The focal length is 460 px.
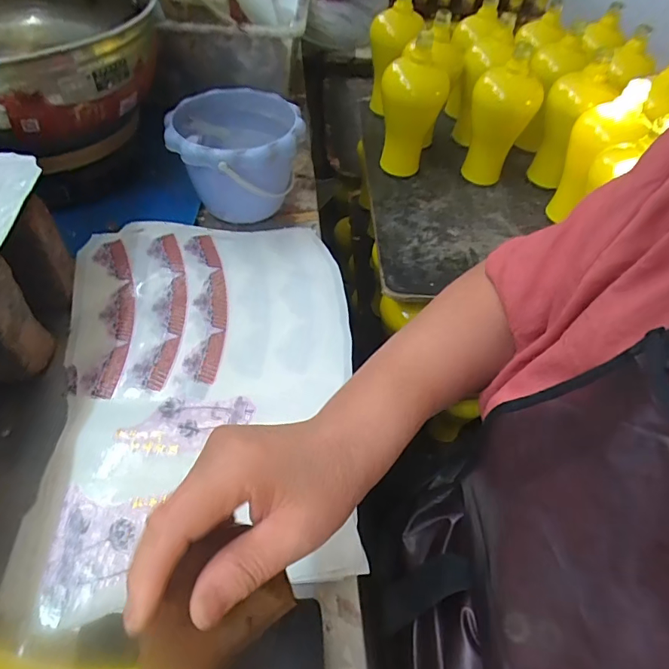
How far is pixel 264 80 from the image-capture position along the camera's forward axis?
0.69 meters

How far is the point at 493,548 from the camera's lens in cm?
24.5

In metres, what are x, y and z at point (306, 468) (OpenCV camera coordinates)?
(-0.014, 0.066, 0.228)

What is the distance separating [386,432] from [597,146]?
60.7cm

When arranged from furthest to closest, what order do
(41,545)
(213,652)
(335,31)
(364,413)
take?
(335,31) > (41,545) > (364,413) > (213,652)

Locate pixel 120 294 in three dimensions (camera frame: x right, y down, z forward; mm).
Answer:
(-230, -43, 498)

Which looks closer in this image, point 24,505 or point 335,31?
point 24,505

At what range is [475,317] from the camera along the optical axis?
0.34 metres

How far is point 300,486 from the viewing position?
0.22 metres

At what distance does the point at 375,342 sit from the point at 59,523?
701mm

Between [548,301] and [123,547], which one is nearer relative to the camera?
[548,301]

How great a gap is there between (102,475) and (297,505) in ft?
0.74

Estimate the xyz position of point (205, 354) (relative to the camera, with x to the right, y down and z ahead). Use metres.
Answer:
(-0.127, 0.020, 0.456)

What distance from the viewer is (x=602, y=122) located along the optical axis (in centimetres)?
66.1

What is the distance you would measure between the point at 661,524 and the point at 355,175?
126.1 centimetres

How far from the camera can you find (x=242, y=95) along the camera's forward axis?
57.0cm

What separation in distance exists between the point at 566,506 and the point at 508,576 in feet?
0.17

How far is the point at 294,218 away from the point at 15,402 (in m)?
0.37

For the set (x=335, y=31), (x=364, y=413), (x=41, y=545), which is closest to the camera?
(x=364, y=413)

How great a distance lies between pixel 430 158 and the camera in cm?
91.3

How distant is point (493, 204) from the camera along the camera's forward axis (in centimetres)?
80.8

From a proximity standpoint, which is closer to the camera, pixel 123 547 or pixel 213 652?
pixel 213 652

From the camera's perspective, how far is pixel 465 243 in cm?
72.0
